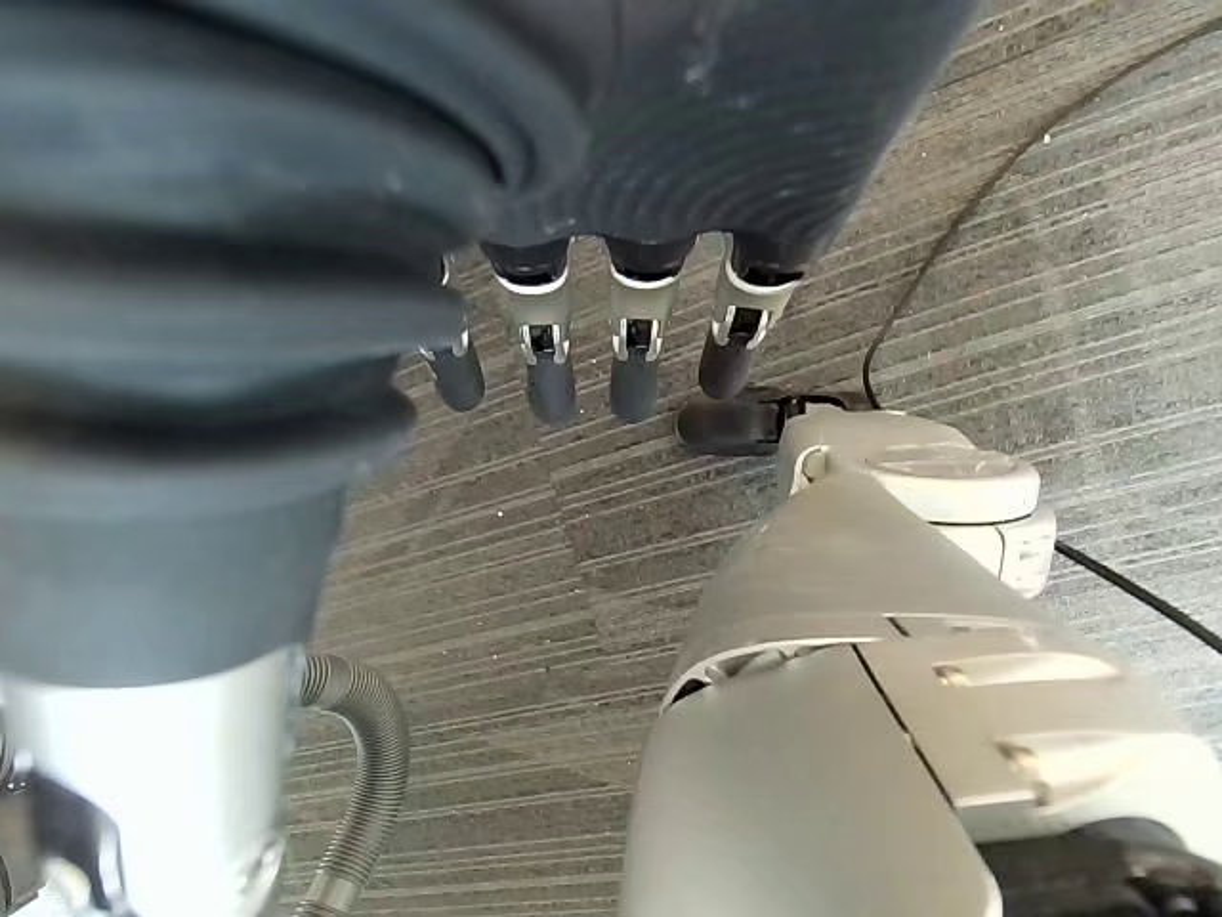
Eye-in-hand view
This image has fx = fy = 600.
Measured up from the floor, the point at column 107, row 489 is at sixty-one centimetres.
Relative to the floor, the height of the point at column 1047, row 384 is zero centimetres.
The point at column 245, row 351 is sixty centimetres above the floor.
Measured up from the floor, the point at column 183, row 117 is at sixty-one centimetres.
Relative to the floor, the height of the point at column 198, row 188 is sixty centimetres.
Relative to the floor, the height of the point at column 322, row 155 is sixty centimetres.
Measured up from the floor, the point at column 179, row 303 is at sixty centimetres.
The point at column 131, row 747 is sixty centimetres above the floor.
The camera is sixty-four centimetres above the floor.
